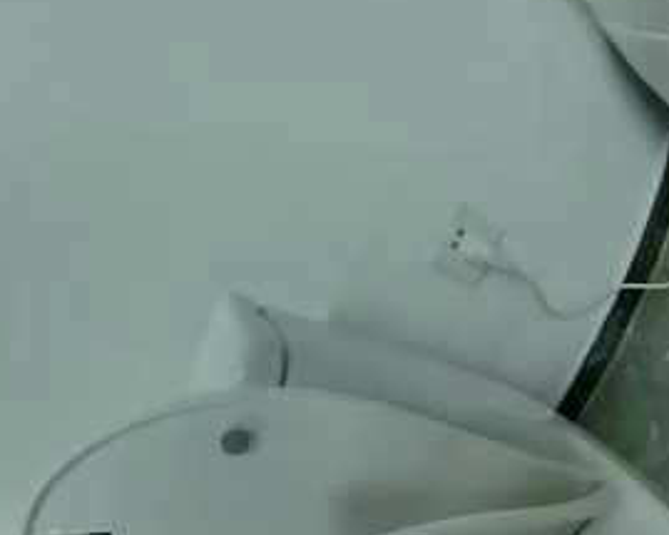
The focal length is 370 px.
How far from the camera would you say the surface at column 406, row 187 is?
42.1 cm.
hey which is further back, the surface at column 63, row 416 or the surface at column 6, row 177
The surface at column 63, row 416.
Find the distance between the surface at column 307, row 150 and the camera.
37.6 cm.
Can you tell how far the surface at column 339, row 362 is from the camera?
21.2 cm.
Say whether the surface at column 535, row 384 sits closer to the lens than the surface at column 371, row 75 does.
Nope.
